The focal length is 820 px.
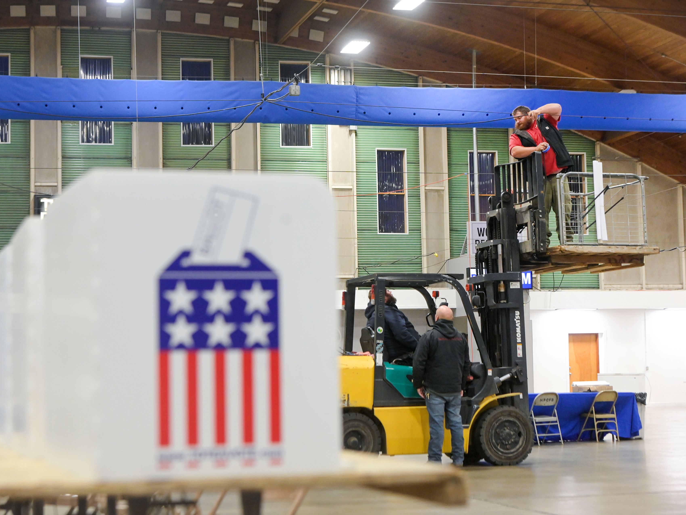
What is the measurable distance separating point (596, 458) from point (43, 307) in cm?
1031

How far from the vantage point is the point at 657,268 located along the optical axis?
23.5m

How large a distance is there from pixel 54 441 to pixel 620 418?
13.3 metres

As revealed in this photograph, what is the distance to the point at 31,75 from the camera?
19820 mm

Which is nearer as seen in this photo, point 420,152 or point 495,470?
point 495,470

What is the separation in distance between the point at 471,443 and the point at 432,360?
155 cm

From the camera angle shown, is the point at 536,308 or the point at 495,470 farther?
the point at 536,308

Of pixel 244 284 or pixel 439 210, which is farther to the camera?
pixel 439 210

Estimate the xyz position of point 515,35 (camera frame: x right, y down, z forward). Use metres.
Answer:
(4.19, -5.40, 20.07)

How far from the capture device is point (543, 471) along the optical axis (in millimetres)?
9870

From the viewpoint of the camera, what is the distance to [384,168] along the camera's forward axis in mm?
21611

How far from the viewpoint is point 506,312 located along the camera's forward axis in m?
10.5

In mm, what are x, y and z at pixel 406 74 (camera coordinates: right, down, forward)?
(1688, -4874, 21924)

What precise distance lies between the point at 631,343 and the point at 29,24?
709 inches

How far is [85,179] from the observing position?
1.86m

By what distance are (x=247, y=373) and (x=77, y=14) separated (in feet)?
66.3

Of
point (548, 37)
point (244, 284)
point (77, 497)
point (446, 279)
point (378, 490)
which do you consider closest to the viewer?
point (244, 284)

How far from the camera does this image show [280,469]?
1879mm

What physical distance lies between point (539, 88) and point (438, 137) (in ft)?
13.8

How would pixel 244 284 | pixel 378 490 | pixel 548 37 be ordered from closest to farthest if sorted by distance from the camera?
pixel 244 284 < pixel 378 490 < pixel 548 37

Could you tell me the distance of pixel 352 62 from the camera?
840 inches

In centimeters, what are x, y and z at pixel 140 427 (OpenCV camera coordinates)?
(-44, 37, 179)

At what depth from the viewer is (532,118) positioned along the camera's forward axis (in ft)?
32.4
